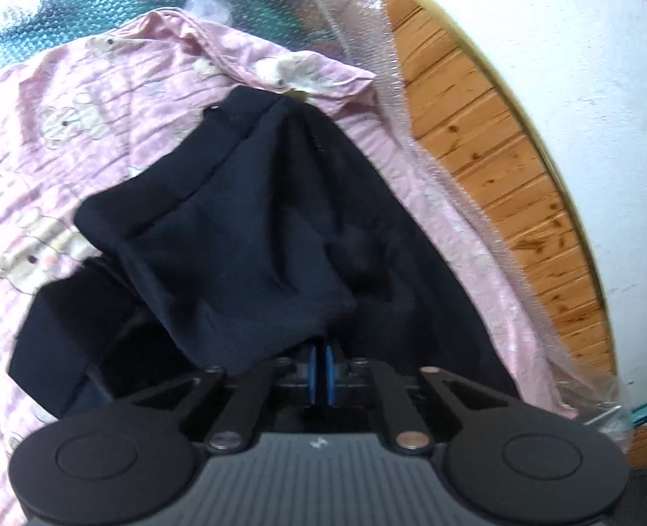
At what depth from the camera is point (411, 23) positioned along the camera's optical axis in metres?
0.392

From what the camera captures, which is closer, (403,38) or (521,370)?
(403,38)

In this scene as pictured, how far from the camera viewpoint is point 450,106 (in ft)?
1.515

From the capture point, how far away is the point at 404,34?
0.411m

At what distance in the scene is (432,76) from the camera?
440mm

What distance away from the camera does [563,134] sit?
1.327 feet

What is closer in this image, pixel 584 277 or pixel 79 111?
pixel 79 111

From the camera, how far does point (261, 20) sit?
377mm

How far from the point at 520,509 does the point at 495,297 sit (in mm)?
594

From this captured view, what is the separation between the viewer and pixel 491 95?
41.8 cm

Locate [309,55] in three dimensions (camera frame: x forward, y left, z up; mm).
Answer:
(365, 19, 282)

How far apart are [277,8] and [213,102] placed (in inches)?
10.17

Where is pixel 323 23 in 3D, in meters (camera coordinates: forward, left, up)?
(0.394, 0.000, 0.377)

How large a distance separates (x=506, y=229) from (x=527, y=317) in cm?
23.0

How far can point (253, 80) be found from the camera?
0.322m

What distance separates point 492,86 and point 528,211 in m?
0.246

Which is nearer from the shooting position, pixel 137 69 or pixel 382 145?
pixel 137 69
